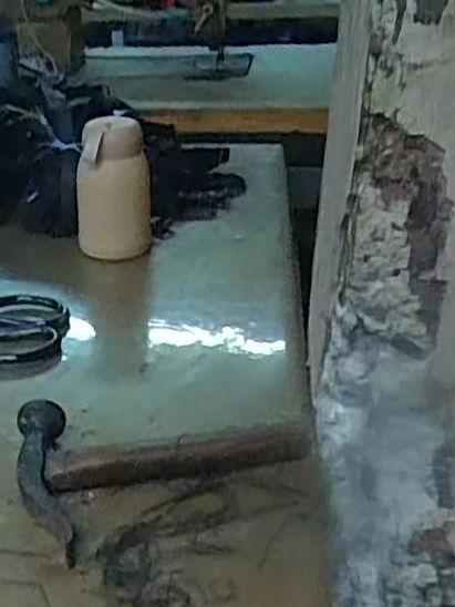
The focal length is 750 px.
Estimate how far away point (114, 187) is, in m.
0.734
